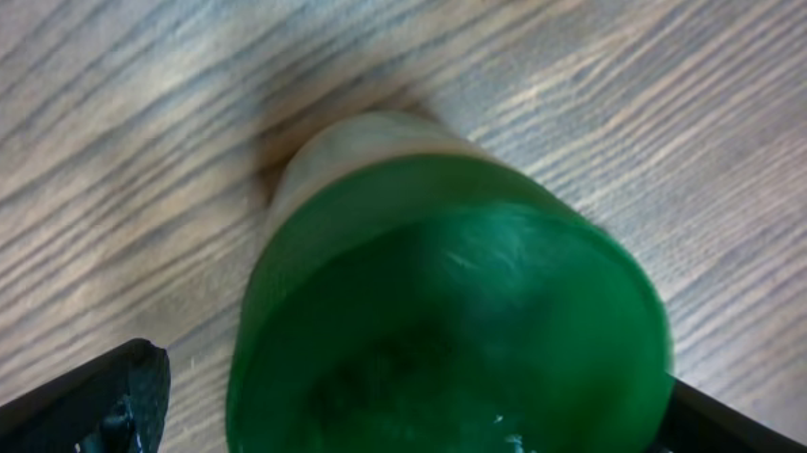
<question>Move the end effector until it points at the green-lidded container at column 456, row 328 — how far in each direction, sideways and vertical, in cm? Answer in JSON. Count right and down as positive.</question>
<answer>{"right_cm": 1.2, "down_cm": -3.3}</answer>
